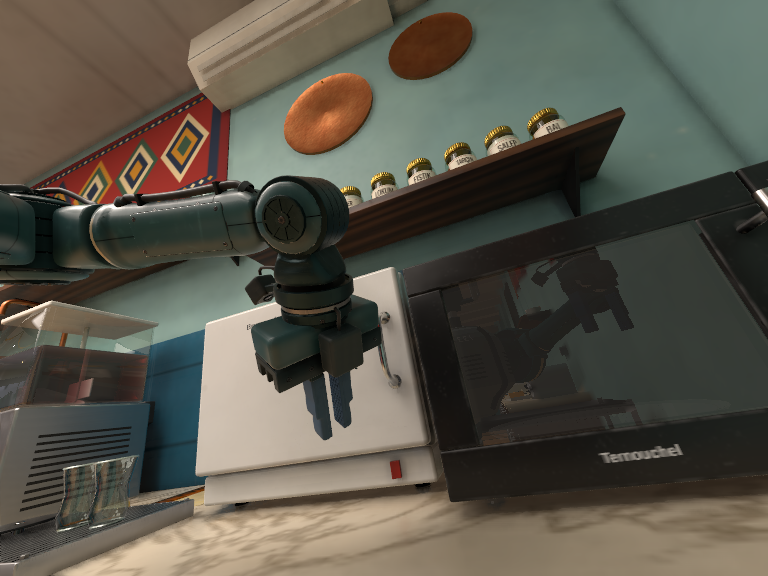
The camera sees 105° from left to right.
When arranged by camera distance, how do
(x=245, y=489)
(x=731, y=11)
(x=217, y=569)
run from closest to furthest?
(x=217, y=569) → (x=245, y=489) → (x=731, y=11)

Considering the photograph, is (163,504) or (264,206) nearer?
(264,206)

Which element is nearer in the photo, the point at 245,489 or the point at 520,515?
the point at 520,515

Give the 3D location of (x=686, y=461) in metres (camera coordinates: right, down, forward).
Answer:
(0.265, 0.152, 0.260)

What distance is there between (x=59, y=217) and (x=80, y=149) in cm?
239.7

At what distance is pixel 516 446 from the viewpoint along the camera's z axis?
0.304 meters

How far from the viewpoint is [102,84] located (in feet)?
5.140

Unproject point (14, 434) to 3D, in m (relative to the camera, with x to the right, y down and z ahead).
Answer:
(-0.823, 0.326, 0.662)

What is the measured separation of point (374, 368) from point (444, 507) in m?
0.194

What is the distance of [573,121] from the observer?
2.768ft

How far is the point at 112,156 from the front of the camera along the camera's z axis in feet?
5.599

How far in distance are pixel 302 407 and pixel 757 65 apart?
1.101m

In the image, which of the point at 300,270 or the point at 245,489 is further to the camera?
the point at 245,489

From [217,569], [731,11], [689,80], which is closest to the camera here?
[217,569]

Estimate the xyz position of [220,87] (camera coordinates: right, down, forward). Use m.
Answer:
(-0.747, -0.916, 1.358)

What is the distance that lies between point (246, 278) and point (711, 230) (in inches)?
44.56

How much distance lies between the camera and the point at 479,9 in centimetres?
110.8

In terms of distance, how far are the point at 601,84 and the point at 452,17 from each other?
2.104ft

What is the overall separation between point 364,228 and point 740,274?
67.9 centimetres

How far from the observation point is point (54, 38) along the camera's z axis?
136.9cm

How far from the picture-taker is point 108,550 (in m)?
0.399

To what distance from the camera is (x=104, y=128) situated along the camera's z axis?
5.828 ft

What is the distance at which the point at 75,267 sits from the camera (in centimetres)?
30.1
